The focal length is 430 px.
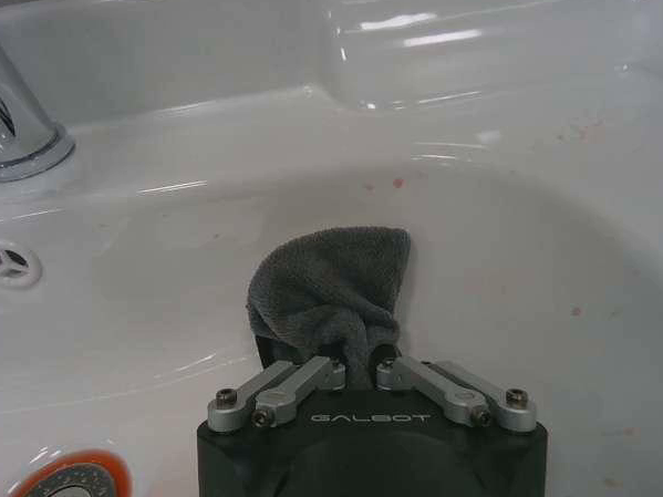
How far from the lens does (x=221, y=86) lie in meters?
0.279

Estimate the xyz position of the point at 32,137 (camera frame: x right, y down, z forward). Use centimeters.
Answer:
(-16.8, -6.2, 24.2)

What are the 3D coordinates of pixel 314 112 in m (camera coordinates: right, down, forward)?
(-0.010, -0.081, 0.258)

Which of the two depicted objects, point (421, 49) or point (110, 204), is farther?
point (421, 49)

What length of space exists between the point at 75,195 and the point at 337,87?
0.528 ft

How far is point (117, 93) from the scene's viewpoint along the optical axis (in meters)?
0.277

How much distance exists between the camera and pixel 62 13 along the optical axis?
0.822ft

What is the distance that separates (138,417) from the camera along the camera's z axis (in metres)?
0.271

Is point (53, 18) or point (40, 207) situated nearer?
point (40, 207)

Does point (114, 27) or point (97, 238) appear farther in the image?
point (114, 27)

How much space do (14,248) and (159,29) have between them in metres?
0.149

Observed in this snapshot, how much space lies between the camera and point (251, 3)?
252 millimetres

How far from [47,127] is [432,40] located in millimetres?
230

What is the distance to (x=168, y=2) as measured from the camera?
9.85 inches

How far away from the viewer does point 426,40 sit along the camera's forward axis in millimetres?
255

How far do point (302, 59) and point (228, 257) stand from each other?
0.441ft

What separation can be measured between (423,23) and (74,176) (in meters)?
0.218

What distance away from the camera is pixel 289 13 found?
0.843ft

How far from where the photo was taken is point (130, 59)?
10.48 inches

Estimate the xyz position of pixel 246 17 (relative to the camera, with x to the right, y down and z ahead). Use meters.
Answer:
(-0.050, -0.137, 0.256)
